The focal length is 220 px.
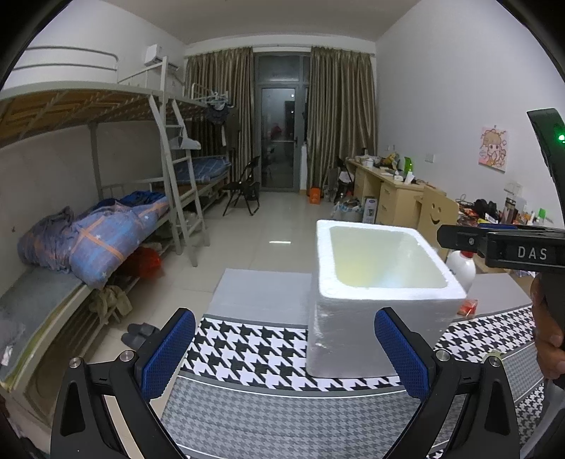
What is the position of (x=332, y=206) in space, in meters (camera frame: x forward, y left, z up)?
(3.264, -0.745, 0.613)

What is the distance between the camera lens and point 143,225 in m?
1.24

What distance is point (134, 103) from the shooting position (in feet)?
3.92

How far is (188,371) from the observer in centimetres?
25.4

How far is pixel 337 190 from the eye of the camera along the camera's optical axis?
3.04 meters

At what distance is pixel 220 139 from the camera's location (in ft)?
10.63

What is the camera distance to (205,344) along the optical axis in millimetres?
302

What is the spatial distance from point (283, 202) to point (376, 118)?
7.211ft

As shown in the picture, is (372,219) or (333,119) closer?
(372,219)

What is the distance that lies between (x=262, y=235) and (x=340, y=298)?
2163 millimetres

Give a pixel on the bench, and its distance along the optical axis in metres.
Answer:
(268, 416), 0.207 metres

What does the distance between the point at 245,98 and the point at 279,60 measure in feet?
3.22

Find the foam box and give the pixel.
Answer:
(371, 312)

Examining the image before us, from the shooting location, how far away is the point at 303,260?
6.265ft

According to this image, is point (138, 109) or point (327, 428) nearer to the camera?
point (327, 428)

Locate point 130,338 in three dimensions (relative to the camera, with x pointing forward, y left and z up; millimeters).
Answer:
(982, 929, -556)

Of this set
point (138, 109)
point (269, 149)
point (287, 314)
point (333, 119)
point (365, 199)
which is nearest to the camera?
point (287, 314)

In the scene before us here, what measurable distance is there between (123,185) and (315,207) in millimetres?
2556

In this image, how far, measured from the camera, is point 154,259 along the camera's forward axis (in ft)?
4.78
